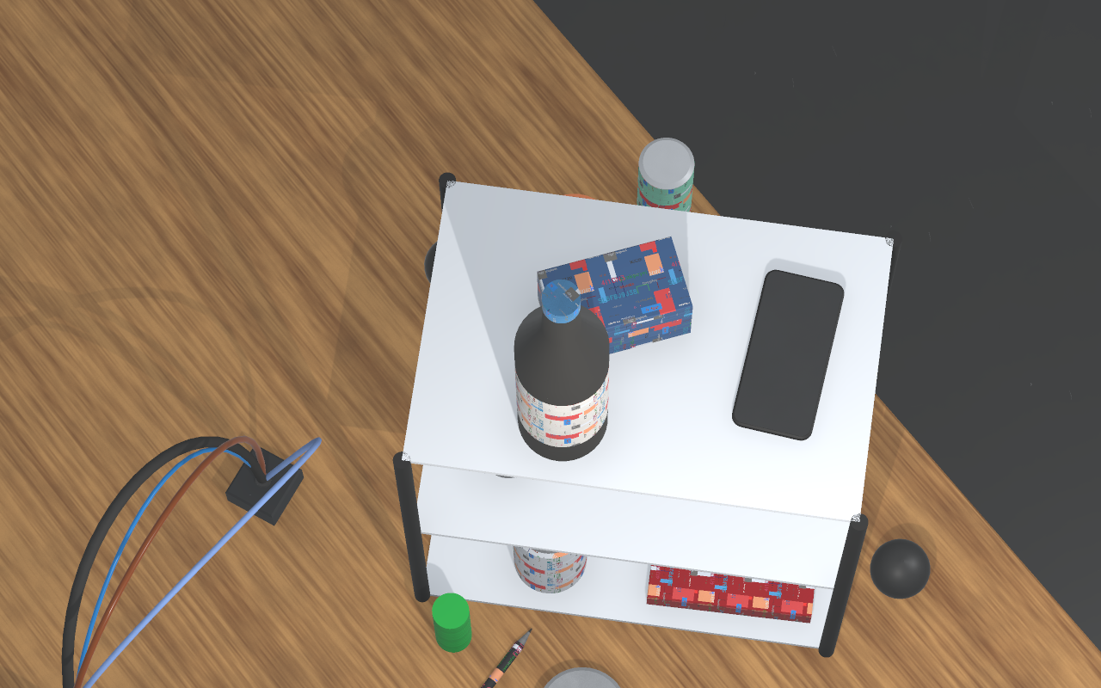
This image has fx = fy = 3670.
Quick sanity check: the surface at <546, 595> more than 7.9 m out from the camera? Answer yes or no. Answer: No.
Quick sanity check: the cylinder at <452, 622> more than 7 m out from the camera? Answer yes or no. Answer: No.
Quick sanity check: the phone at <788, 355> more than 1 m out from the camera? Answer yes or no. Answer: Yes.
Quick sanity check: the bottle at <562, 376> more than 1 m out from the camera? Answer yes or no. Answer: Yes.
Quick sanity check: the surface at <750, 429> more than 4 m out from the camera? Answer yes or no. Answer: No.
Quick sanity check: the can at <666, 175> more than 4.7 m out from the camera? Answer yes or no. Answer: No.
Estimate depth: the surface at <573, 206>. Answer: I'd say 3.15 m.
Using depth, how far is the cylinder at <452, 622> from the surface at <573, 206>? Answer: Looks like 0.46 m.
